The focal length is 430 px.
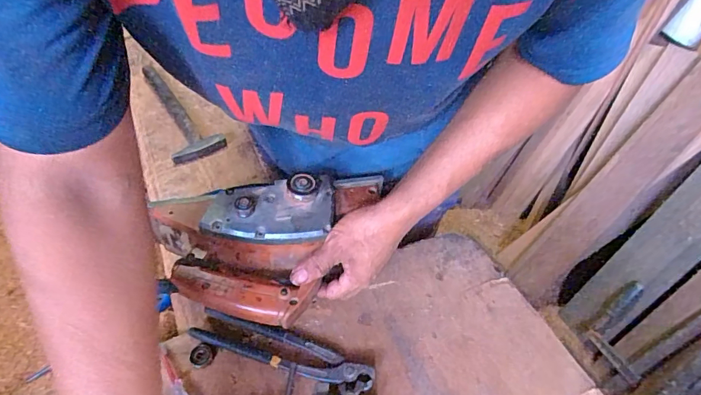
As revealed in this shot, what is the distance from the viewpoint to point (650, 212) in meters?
1.192

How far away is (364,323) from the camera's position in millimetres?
528

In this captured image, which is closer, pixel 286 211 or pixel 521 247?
pixel 286 211

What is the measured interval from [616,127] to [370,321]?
1.163 metres

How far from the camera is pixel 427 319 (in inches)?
20.87

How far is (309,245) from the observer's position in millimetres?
473

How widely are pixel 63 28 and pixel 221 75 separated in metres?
0.109

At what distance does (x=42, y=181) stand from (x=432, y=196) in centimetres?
33.0

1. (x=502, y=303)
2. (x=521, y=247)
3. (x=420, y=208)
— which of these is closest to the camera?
(x=420, y=208)

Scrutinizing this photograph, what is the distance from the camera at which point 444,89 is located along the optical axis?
36.0 centimetres

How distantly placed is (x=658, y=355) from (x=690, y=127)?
0.597 m

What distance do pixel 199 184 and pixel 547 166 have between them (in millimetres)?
1290

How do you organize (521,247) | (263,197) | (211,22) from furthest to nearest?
1. (521,247)
2. (263,197)
3. (211,22)

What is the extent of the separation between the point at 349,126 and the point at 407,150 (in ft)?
0.497

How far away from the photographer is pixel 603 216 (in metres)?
1.273

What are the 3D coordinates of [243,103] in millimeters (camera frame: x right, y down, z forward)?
(-95, -83, 380)

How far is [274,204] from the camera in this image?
19.07 inches

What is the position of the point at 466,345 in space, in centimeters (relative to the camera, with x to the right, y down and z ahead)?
(13.7, 17.4, 50.7)

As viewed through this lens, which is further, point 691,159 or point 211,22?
point 691,159

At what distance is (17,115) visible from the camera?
0.876 feet

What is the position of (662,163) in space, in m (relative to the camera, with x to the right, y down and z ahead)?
(0.851, -0.093, 1.175)

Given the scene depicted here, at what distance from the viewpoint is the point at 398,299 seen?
549 mm
